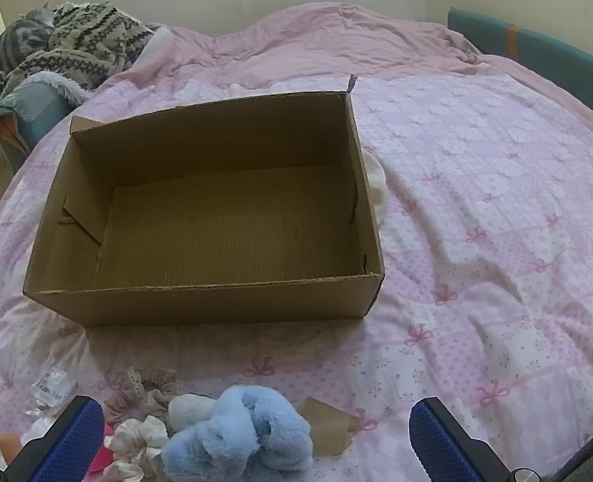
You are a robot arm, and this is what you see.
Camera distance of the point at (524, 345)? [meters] Approx. 0.247 meters
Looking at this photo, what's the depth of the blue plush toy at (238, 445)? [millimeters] Approx. 162 millimeters
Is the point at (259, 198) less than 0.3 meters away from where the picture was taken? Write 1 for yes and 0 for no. 0
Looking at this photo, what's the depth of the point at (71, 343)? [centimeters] Approx. 30.1 centimeters
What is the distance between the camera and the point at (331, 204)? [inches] Approx. 14.9 inches
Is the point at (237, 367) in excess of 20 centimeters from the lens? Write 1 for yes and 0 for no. 1
